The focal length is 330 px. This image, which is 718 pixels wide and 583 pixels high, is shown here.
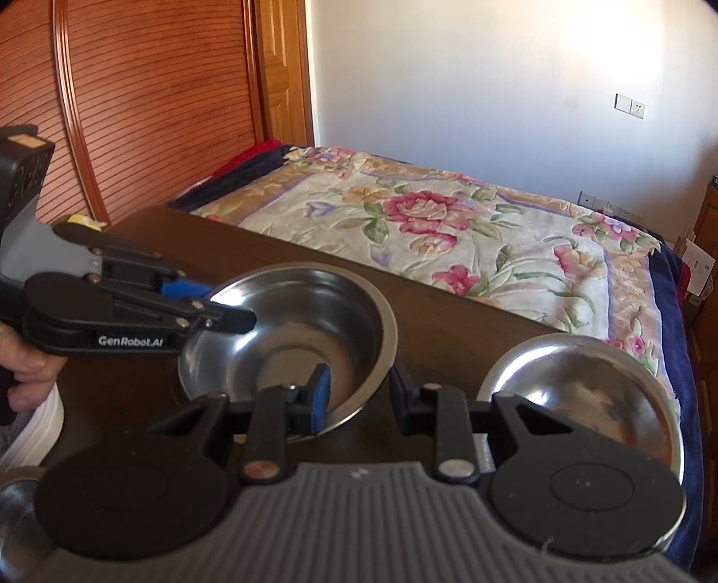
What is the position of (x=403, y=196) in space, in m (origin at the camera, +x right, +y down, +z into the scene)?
(0.122, -0.319, 0.990)

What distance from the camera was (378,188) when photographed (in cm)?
103.9

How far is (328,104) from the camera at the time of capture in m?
1.860

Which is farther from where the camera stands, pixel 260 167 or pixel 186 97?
pixel 260 167

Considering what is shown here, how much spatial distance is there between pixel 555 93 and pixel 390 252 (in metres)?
1.330

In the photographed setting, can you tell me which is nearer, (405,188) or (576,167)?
(405,188)

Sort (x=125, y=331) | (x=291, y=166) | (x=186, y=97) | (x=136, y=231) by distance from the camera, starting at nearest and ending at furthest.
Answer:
(x=125, y=331) < (x=136, y=231) < (x=186, y=97) < (x=291, y=166)

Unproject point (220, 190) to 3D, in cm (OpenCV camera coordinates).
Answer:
(-46.2, -34.7, 95.3)

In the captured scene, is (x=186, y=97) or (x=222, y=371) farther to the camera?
(x=186, y=97)

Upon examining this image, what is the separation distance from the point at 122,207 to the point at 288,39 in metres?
1.500

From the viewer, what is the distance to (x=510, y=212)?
917 millimetres

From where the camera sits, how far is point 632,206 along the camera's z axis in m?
1.279

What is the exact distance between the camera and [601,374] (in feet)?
0.502

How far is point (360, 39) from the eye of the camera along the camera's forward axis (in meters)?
1.480

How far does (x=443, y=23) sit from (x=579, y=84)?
0.754m

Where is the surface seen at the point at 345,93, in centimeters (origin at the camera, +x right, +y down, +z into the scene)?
(-11.6, -126.8, 176.3)

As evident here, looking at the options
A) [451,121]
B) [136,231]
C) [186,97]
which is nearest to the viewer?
[136,231]

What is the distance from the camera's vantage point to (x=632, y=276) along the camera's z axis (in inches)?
26.30

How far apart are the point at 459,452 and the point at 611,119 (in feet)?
6.005

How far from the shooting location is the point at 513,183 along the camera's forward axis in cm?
161.7

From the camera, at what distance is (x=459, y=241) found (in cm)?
79.6

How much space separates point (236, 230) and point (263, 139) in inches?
38.96

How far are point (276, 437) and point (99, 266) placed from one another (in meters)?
0.184
